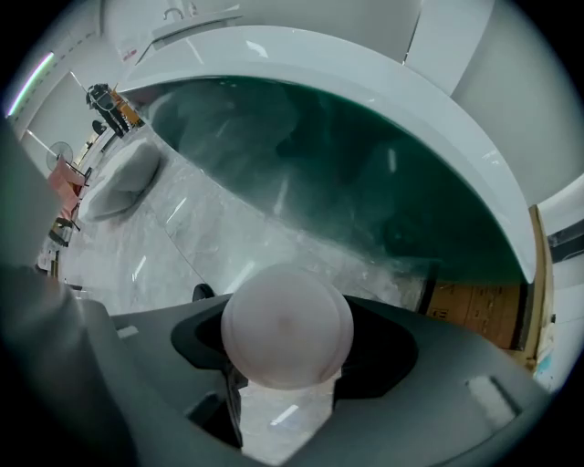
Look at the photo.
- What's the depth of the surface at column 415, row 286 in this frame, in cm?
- ~48.6cm
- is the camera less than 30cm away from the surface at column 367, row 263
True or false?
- False
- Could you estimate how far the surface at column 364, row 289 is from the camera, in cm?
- ~51.0cm
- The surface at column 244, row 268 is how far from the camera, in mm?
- ~560mm
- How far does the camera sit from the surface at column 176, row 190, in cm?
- ~70.6cm
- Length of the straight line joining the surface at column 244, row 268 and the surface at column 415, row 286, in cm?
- ~79.3cm
